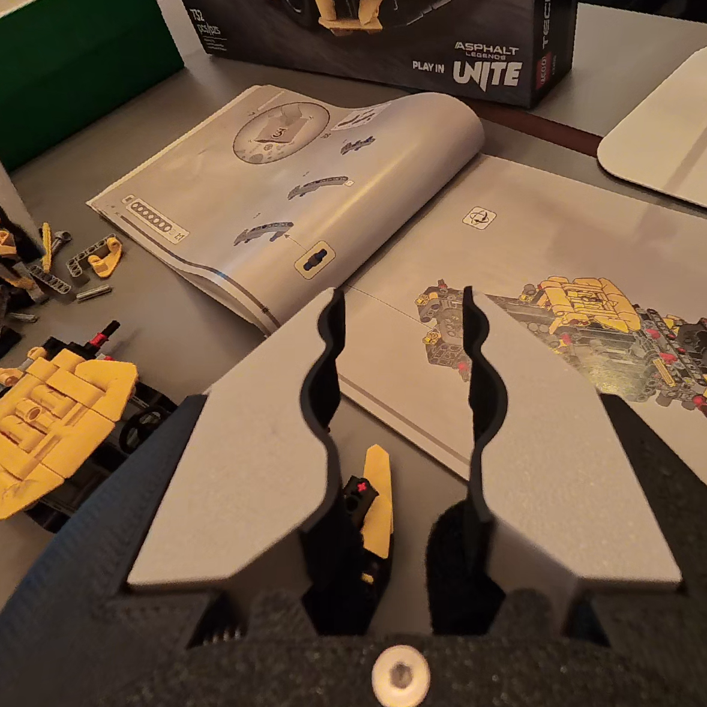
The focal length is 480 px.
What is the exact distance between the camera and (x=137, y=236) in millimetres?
379

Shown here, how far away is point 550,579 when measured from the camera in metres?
0.062

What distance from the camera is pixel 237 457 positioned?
8.3 cm

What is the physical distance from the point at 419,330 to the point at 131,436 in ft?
0.473

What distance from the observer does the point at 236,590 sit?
0.215 feet

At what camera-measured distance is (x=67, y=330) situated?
0.344m

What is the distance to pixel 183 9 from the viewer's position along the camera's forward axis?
0.649 meters

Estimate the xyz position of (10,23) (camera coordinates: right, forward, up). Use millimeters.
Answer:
(-279, 436, 275)

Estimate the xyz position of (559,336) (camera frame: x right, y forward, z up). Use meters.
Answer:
(0.103, 0.227, 0.008)

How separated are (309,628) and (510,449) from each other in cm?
4.1

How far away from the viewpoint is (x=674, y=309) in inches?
8.51

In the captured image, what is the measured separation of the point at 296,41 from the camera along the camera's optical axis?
438mm

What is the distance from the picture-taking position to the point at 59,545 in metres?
0.073

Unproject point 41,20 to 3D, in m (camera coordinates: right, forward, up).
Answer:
(-0.262, 0.447, 0.287)
